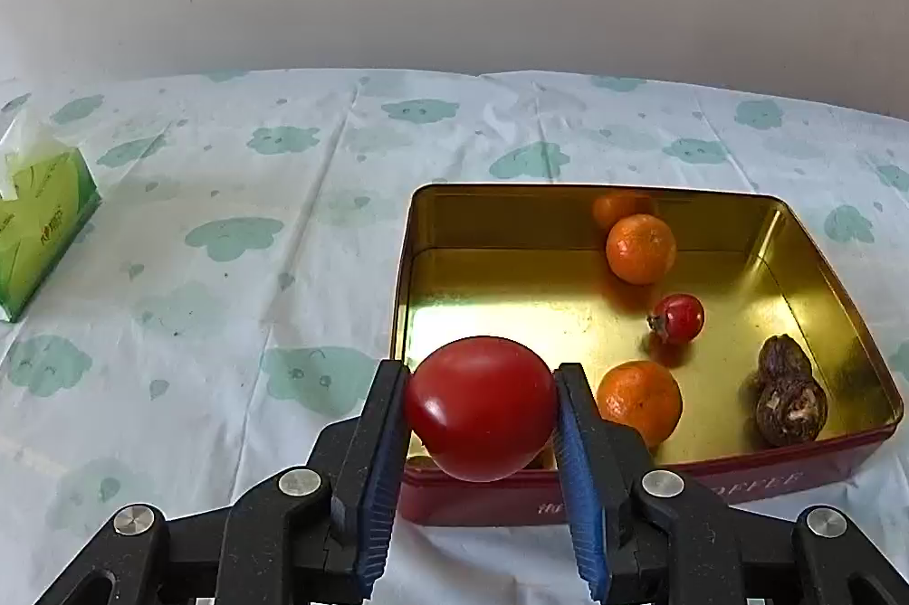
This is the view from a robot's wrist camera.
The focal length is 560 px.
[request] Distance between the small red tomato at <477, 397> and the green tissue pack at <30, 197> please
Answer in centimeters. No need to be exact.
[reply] 37 cm
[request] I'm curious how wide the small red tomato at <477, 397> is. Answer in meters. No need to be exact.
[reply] 0.03 m
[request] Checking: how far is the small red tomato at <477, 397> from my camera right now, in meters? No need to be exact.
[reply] 0.10 m
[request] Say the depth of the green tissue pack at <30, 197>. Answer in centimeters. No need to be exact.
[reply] 29 cm
